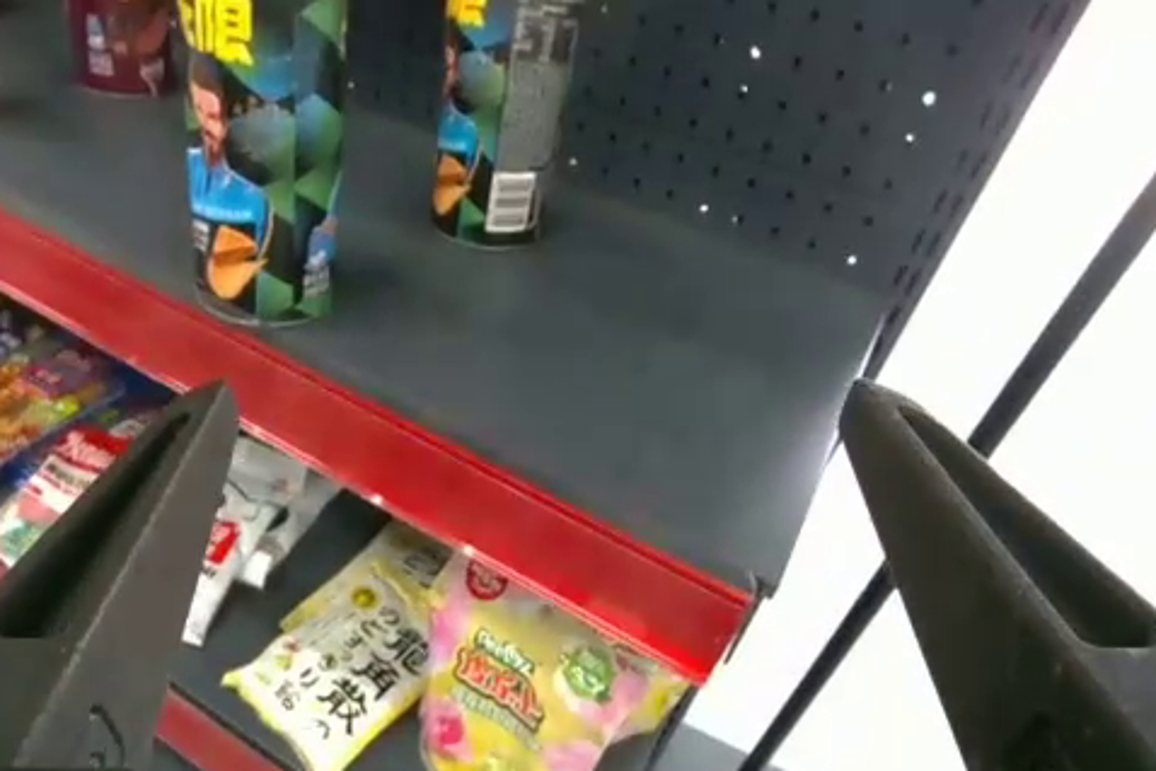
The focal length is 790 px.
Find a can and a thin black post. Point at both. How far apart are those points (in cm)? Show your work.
Can: at (264, 44), depth: about 28.7 cm
Thin black post: at (1021, 390), depth: about 64.9 cm
Gap across the image: about 53.6 cm
Depth gap = 64.9 - 28.7 = 36.2 cm
Distance = sqrt(gap across the image^2 + depth gap^2) = sqrt(53.6^2 + 36.2^2) = 64.7 cm
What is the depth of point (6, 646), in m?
0.073
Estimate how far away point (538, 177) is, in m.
0.439
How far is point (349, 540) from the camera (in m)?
0.812
